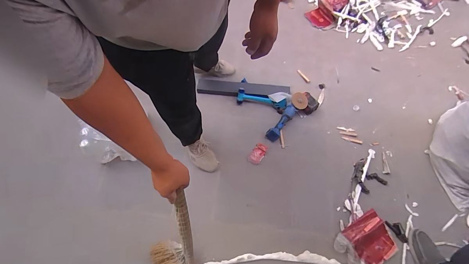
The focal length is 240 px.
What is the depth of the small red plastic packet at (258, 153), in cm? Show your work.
Edges: (263, 144), (252, 163)
True size: about 12.3 cm
Size in the image = sqrt((263 - 252)^2 + (163 - 144)^2) = 22 px
Depth = focal length * true size / size in the image = 240 * 12.3 / 22 = 134.2 cm
